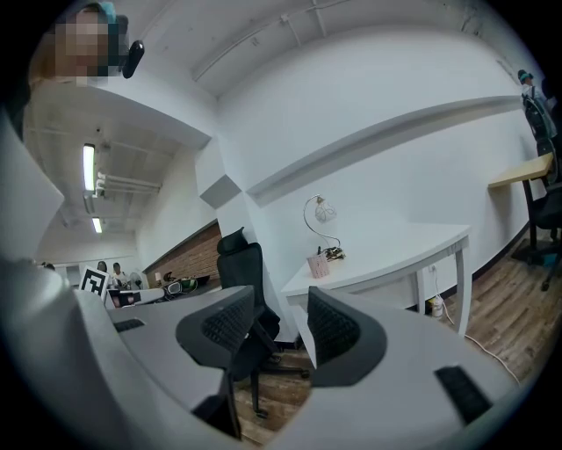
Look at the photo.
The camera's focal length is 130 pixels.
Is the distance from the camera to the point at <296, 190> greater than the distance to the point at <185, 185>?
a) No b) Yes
a)
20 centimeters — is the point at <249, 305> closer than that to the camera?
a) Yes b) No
a)
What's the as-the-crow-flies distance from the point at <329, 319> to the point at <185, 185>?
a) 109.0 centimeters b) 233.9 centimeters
b)
